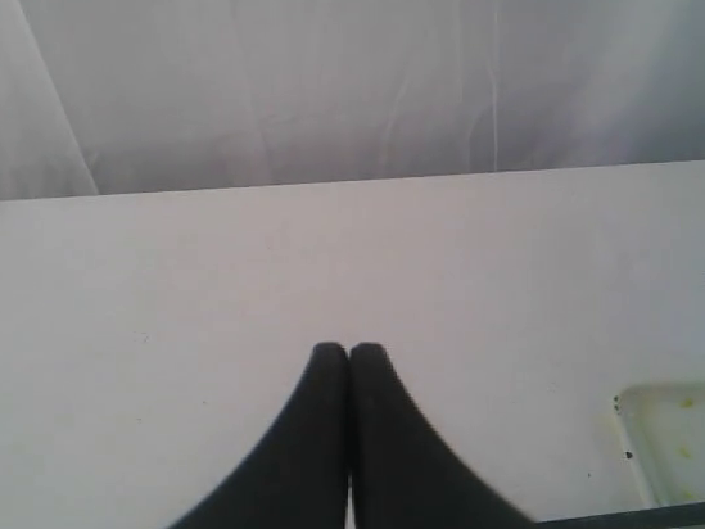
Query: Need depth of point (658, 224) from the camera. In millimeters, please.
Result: Approx. 684 mm.
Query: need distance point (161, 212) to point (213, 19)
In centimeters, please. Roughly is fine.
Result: Approx. 25 cm.
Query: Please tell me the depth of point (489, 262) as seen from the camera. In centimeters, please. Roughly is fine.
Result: Approx. 65 cm.
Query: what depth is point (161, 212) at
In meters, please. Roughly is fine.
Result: Approx. 0.80 m.
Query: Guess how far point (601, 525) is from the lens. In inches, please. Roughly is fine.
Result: Approx. 15 in.
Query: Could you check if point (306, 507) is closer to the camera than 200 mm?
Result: Yes.
